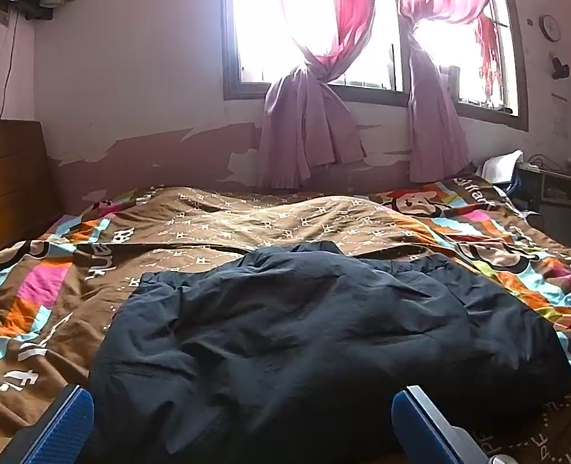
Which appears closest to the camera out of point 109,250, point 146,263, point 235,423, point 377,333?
point 235,423

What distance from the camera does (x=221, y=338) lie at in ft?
1.071

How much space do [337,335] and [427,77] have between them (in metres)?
1.745

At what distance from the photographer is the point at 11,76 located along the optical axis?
1133mm

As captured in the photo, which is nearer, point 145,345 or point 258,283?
point 145,345

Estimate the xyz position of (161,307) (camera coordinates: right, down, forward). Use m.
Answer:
(-0.133, 0.079, 0.363)

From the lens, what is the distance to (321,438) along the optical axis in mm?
241

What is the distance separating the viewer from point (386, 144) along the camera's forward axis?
5.585 ft

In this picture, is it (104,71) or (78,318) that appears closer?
(78,318)

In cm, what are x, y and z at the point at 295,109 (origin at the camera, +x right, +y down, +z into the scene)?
(5.5, -54.8, 153.8)

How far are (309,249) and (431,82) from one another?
1.584 metres

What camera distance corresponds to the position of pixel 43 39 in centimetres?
131.6

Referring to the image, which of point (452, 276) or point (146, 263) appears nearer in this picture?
point (452, 276)

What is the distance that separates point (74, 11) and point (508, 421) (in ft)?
6.880

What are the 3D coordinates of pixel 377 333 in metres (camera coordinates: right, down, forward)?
(0.084, 0.088, 0.306)

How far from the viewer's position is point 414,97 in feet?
5.382

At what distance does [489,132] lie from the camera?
1768mm

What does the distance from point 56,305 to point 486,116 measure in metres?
2.146

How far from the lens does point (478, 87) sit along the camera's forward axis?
177.7 centimetres

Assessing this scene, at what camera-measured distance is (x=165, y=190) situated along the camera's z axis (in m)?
1.296

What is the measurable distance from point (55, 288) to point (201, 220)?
1.386ft

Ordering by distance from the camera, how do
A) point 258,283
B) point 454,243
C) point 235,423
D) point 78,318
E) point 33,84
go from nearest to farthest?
point 235,423
point 258,283
point 78,318
point 454,243
point 33,84

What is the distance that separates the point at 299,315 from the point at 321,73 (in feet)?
4.964
